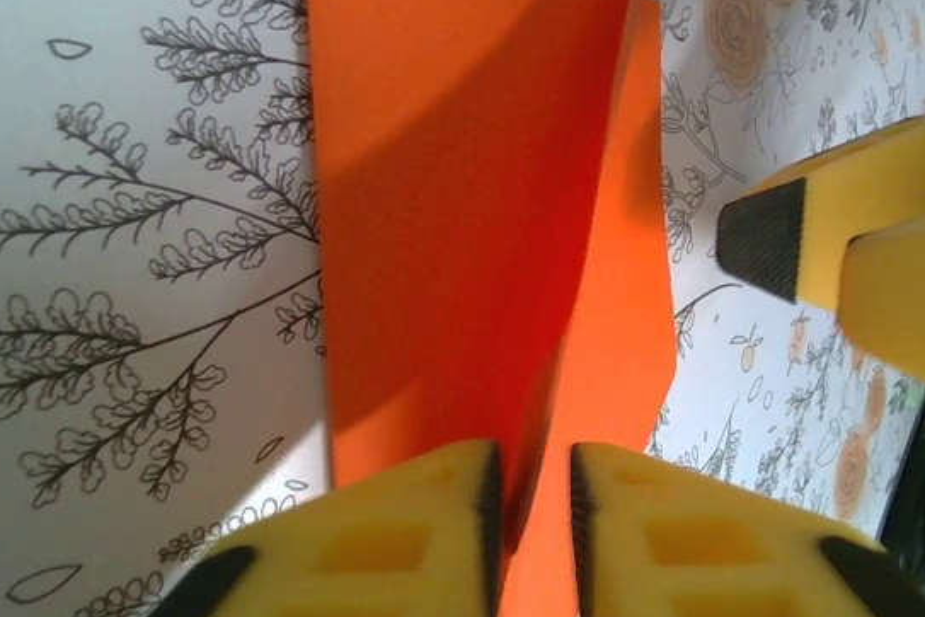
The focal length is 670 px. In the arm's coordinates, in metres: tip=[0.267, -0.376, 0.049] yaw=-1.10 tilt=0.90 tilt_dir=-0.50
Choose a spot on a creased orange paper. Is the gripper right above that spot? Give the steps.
Creased orange paper: at (496, 304)
Going straight down, the gripper lands at: (409, 429)
Error right in the picture ~ 0.019 m
Error up in the picture ~ 0.020 m
Picture right, in the arm's axes = (cos(yaw), sin(yaw)) = (cos(-1.10), sin(-1.10)) = (0.454, -0.891)
Picture up, in the arm's axes = (-sin(yaw), cos(yaw)) = (0.891, 0.454)
Move = error right * picture right + error up * picture up = 0.019 * (0.454, -0.891) + 0.020 * (0.891, 0.454) = (0.026, -0.008) m
Goal = tip + move = (0.267, -0.376) + (0.026, -0.008) = (0.293, -0.384) m
Distance to move = sqrt(0.026**2 + (-0.008)**2) = 0.027 m
Lined up (within 0.02 m)? 0.027 >= 0.02, so no
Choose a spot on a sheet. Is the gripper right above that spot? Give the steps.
Sheet: at (149, 396)
Going straight down, the gripper lands at: (409, 429)
Error right in the picture ~ -0.041 m
Error up in the picture ~ 0.013 m
Picture right, in the arm's axes = (cos(yaw), sin(yaw)) = (cos(-1.10), sin(-1.10)) = (0.454, -0.891)
Picture up, in the arm's axes = (-sin(yaw), cos(yaw)) = (0.891, 0.454)
Move = error right * picture right + error up * picture up = -0.041 * (0.454, -0.891) + 0.013 * (0.891, 0.454) = (-0.007, 0.042) m
Goal = tip + move = (0.267, -0.376) + (-0.007, 0.042) = (0.260, -0.334) m
Distance to move = sqrt((-0.007)**2 + 0.042**2) = 0.043 m
Lined up (within 0.02 m)? 0.043 >= 0.02, so no
